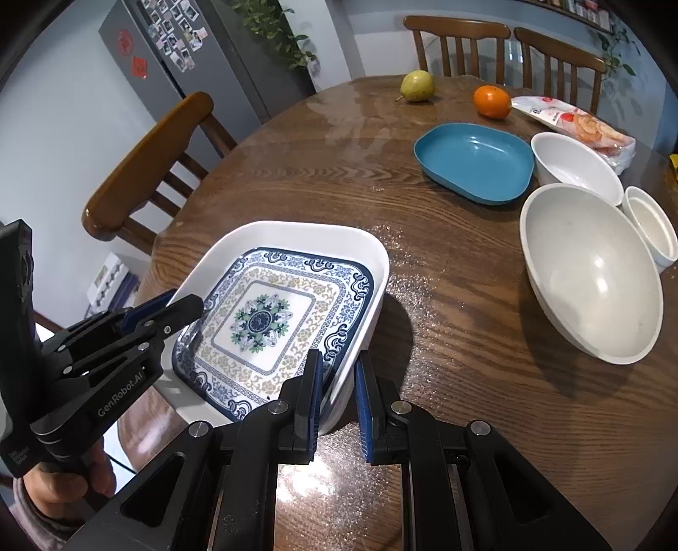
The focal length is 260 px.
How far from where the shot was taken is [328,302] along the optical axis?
155 mm

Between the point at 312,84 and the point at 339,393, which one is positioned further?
the point at 312,84

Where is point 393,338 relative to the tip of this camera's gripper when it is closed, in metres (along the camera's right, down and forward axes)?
(0.039, -0.002, 0.051)

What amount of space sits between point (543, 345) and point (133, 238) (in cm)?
52.6

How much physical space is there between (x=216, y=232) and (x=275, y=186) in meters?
0.095

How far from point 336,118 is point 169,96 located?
127.7 cm

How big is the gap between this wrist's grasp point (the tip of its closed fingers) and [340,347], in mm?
9

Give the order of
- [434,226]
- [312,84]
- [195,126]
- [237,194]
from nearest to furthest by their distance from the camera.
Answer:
[434,226], [237,194], [195,126], [312,84]

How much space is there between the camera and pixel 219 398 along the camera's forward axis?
0.451ft

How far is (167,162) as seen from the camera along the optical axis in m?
0.406

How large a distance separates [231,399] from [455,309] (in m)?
0.162

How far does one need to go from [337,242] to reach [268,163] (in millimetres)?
264

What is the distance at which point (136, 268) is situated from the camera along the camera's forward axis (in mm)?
1238

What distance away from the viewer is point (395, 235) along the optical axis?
223 mm

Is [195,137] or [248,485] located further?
[195,137]

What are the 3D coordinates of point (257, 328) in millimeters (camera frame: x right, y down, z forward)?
(-49, 24, 157)

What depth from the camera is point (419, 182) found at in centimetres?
24.7

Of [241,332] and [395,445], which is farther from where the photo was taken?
[241,332]

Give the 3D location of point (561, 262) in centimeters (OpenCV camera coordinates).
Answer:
(18.3, -2.3, 15.4)

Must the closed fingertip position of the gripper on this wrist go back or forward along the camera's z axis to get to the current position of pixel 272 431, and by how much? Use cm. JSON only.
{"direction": "back", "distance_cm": 6.1}

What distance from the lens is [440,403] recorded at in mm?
150

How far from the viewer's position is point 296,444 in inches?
2.66

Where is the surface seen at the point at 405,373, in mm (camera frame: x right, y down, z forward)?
(47, 56, 166)

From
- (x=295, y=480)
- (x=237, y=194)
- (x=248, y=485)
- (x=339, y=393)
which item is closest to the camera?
(x=248, y=485)

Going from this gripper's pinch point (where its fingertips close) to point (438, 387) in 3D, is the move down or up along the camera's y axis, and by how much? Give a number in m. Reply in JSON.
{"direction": "down", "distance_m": 0.027}

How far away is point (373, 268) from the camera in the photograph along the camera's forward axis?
0.154m

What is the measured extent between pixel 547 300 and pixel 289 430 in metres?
0.136
